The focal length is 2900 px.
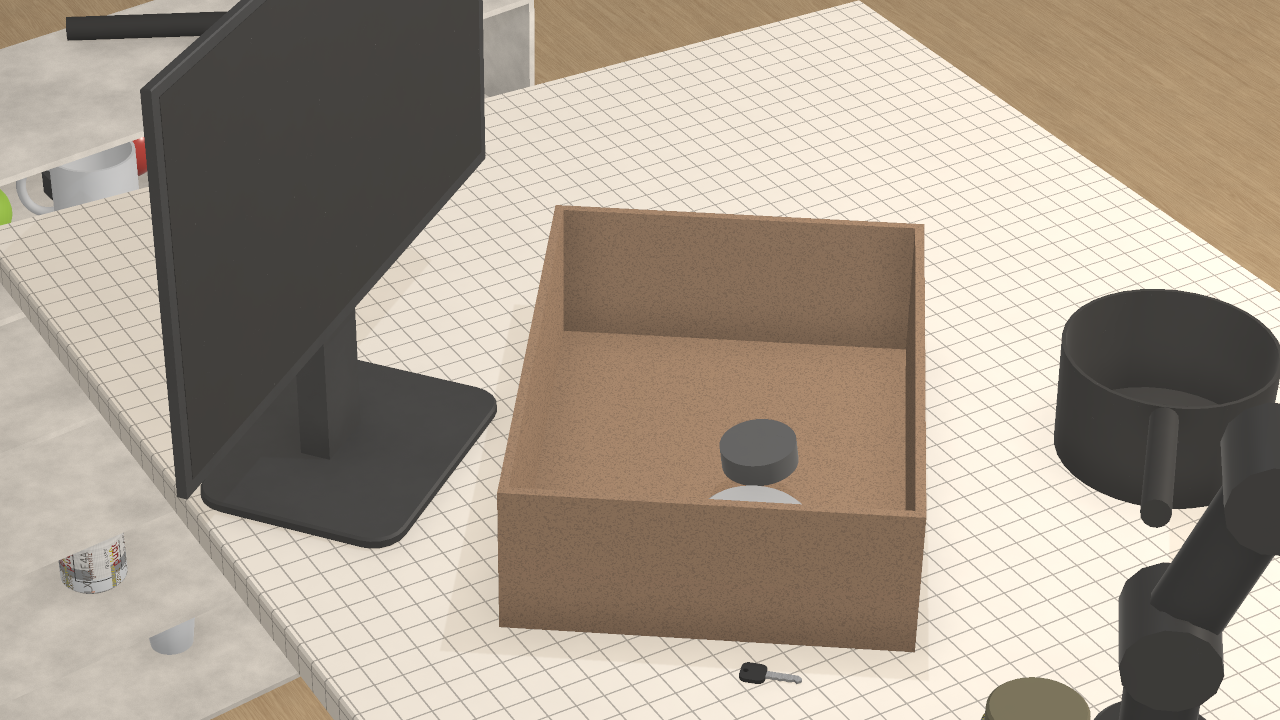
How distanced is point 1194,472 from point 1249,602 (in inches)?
4.83

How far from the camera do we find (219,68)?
1905 mm

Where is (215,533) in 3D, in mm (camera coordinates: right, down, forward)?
(-320, 131, 2183)

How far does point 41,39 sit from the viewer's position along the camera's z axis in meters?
3.003

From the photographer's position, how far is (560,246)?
234.4 centimetres

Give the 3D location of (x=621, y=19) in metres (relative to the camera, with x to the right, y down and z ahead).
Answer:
(-0.030, -0.558, 4.747)

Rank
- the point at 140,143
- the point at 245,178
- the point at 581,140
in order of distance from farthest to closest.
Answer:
the point at 140,143, the point at 581,140, the point at 245,178

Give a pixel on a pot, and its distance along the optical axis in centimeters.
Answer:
(1158, 368), 234.9 centimeters

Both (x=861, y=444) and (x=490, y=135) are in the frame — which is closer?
(x=861, y=444)

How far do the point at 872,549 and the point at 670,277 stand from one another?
1.405 feet

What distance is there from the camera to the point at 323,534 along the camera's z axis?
2.176 meters

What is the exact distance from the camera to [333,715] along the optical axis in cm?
204.7

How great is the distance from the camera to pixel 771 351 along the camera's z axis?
2.397 metres

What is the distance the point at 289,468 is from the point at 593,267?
31.7cm

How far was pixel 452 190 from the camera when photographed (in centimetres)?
234.6

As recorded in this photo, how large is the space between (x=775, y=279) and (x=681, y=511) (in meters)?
0.399

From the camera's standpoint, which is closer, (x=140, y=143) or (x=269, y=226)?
(x=269, y=226)

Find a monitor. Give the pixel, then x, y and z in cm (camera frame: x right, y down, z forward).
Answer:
[295,240], at (-24.7, -8.6, 207.6)

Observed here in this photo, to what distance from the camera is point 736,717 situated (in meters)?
2.015
